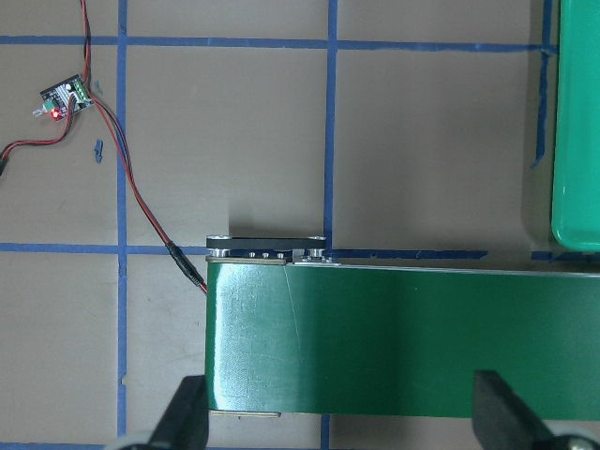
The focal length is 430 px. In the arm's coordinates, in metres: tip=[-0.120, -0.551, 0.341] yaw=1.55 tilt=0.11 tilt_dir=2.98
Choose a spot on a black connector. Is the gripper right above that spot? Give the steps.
Black connector: at (180, 258)
Going straight down, the gripper lands at: (313, 284)
Offset right in the image ≈ -0.151 m
Offset up in the image ≈ 0.025 m
Image right, in the arm's axes = (cos(yaw), sin(yaw)) = (cos(1.55), sin(1.55)) = (0.021, 1.000)
Image up, in the arm's axes = (-sin(yaw), cos(yaw)) = (-1.000, 0.021)
Move = offset right * image right + offset up * image up = -0.151 * (0.021, 1.000) + 0.025 * (-1.000, 0.021) = (-0.028, -0.150) m
New position = tip + move = (-0.120, -0.551) + (-0.028, -0.150) = (-0.148, -0.701) m
Length of the move = sqrt((-0.028)^2 + (-0.150)^2) = 0.153 m
Lined up (within 0.02 m)? 0.153 >= 0.02, so no
